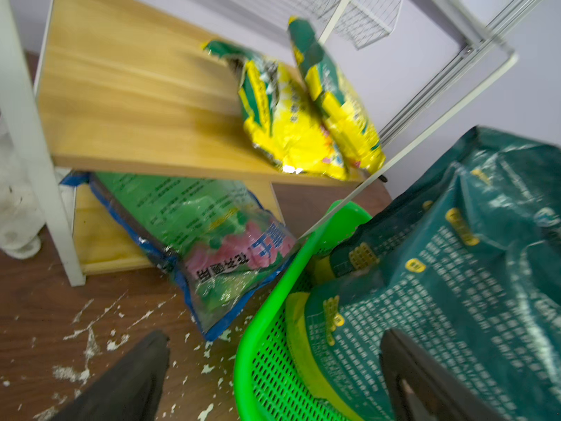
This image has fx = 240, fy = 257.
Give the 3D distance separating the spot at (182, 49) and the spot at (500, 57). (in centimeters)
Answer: 81.5
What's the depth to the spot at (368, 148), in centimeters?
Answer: 25.8
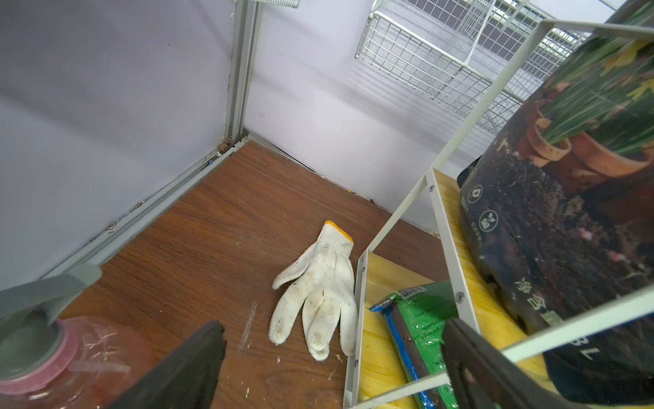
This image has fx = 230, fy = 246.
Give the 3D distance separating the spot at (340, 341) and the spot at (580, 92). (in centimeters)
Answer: 32.6
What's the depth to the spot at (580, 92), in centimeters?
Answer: 14.6
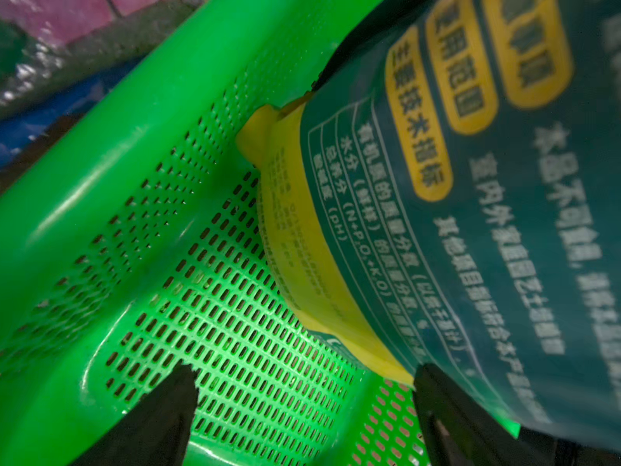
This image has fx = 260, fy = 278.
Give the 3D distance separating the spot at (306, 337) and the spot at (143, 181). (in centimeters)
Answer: 15.8
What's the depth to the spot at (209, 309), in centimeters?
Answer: 16.8
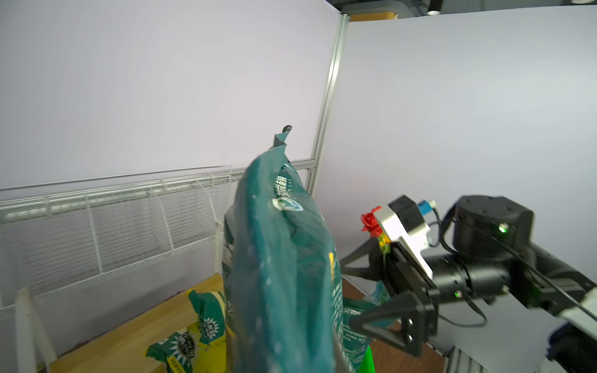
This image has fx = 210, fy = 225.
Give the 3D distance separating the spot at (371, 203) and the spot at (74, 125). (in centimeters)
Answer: 87.2
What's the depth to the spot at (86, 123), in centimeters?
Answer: 41.9
